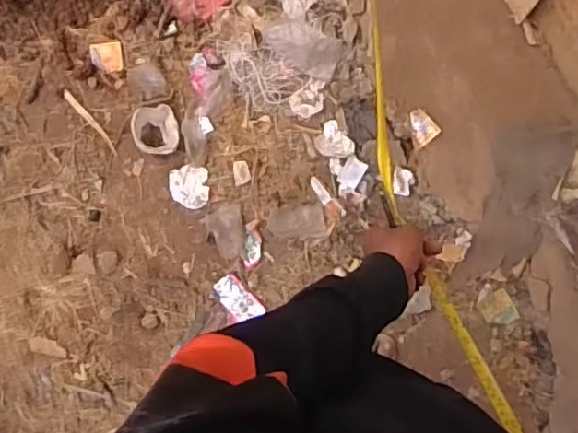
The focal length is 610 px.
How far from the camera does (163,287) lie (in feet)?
5.31

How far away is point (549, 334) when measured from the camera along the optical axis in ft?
4.69

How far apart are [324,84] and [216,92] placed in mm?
287

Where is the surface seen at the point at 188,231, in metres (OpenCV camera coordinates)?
(-0.263, 0.040, 1.613)

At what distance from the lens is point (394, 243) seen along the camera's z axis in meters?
0.68

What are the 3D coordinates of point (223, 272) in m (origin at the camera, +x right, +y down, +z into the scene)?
(-0.170, 0.145, 1.596)

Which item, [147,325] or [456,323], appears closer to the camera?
[456,323]

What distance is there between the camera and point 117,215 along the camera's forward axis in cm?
165.0

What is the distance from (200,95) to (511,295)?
93.9 cm

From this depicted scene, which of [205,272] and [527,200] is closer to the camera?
[527,200]

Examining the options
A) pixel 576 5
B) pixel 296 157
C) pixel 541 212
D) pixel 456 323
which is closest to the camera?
pixel 456 323

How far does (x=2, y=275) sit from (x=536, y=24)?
150.1cm

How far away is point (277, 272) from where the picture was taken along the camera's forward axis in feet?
5.18

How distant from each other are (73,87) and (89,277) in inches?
20.61

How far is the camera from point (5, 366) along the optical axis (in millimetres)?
1652

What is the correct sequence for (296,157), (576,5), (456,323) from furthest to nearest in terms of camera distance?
(296,157), (576,5), (456,323)

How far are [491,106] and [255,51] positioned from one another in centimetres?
61.7

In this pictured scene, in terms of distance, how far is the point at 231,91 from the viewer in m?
1.61

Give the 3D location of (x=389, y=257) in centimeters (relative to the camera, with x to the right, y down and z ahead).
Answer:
(10.9, 4.4, 66.2)

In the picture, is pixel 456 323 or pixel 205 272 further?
pixel 205 272

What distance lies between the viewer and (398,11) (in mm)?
1501

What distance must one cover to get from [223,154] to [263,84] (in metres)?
0.21

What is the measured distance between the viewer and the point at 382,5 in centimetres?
152.2
